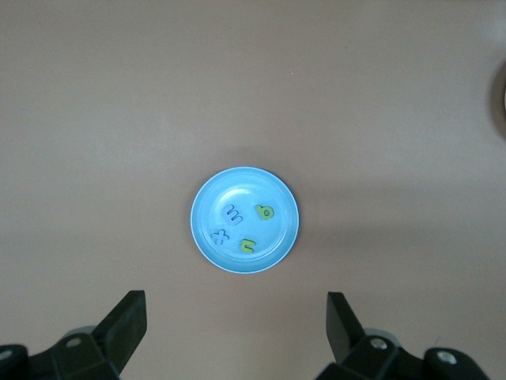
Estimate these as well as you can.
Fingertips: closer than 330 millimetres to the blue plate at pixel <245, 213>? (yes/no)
no

